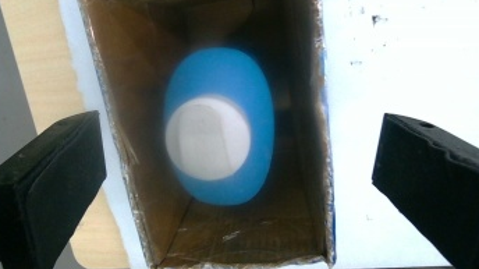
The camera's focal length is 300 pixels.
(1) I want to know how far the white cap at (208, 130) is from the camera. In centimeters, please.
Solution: Maybe 10.7 cm.
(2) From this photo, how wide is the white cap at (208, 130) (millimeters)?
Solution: It measures about 31 mm.
